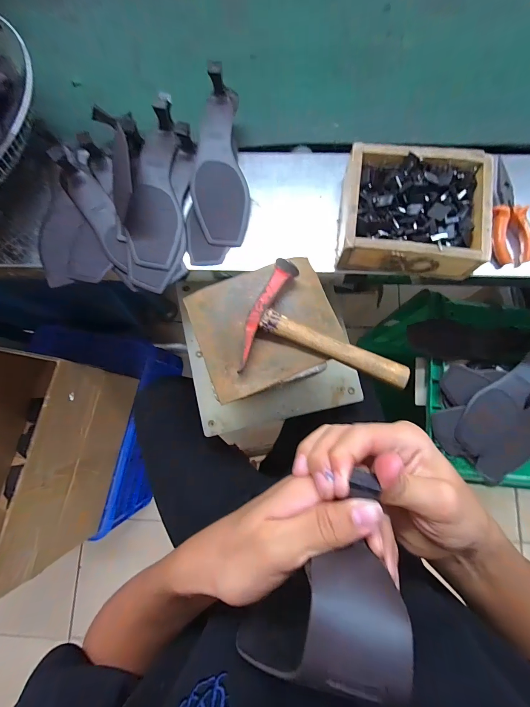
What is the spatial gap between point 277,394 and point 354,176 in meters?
0.345

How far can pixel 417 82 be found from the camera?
51.6 cm

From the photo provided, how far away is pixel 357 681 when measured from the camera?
131mm

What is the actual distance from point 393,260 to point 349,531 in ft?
1.099

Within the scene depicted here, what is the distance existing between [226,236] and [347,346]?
240 millimetres

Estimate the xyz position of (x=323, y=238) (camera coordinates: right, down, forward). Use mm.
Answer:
(88, -174, 456)

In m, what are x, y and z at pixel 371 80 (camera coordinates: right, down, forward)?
(0.181, -0.465, 0.514)

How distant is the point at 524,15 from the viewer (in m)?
0.552

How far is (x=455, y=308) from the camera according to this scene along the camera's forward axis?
0.643 meters

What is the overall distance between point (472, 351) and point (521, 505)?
2.974 ft

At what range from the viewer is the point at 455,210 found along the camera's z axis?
1.262 ft

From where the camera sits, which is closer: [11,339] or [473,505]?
[473,505]

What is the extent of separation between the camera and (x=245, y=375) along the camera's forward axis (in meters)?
0.381

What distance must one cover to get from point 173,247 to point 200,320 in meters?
0.133

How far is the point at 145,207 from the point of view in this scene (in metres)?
0.437

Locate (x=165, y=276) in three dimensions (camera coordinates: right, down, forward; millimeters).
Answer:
(-143, -111, 435)

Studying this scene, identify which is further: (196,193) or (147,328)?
(147,328)

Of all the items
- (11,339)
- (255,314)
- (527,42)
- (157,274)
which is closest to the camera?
(255,314)

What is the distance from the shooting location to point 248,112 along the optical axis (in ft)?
1.689

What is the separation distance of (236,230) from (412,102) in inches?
15.42

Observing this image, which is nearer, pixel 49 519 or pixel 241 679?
pixel 241 679

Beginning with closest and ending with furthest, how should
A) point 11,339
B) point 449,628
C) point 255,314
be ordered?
point 449,628 < point 255,314 < point 11,339

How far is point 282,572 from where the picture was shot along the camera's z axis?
0.542 ft
